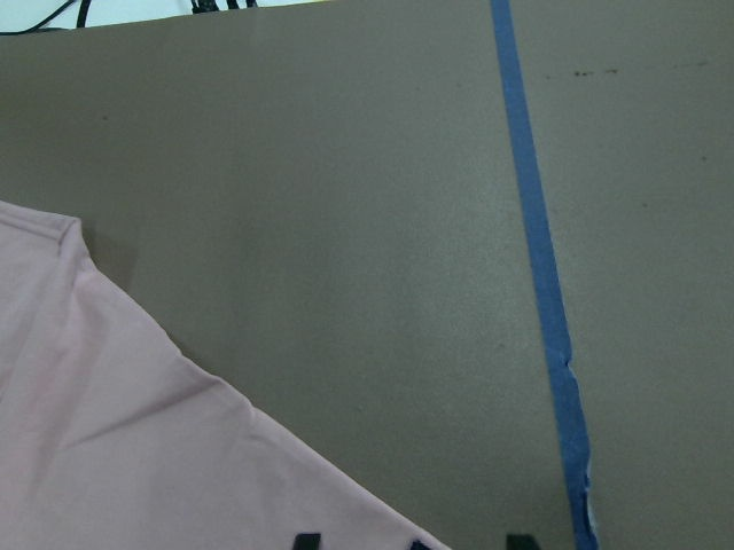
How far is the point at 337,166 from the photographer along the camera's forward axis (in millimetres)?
253

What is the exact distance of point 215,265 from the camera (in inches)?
9.26

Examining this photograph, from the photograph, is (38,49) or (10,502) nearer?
(10,502)

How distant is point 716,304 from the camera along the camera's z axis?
7.97 inches

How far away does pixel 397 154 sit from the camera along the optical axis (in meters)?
0.253

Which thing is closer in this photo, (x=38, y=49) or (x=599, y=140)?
(x=599, y=140)

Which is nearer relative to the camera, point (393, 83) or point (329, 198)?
point (329, 198)

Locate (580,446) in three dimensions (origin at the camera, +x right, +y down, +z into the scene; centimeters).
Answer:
(7.4, 6.0, 18.4)

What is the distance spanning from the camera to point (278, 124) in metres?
0.271

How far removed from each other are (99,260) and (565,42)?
0.838ft

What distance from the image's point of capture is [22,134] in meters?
0.287

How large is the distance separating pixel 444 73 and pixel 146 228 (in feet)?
0.549

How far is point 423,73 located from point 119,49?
18.1 cm

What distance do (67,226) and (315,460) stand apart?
0.165 m

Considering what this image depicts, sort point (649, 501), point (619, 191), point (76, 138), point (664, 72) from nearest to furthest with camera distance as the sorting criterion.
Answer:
point (649, 501) < point (619, 191) < point (664, 72) < point (76, 138)

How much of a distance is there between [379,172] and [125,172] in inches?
5.05

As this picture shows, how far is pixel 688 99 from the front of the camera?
0.819 ft

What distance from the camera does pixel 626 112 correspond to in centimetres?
25.0

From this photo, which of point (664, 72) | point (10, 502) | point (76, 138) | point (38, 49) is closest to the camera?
point (10, 502)

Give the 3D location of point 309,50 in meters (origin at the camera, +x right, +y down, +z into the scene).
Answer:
(-0.033, -0.123, 0.294)

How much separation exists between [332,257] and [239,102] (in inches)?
4.36

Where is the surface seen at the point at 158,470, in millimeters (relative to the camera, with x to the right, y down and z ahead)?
(-77, 73, 196)

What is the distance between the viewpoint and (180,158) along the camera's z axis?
10.51 inches
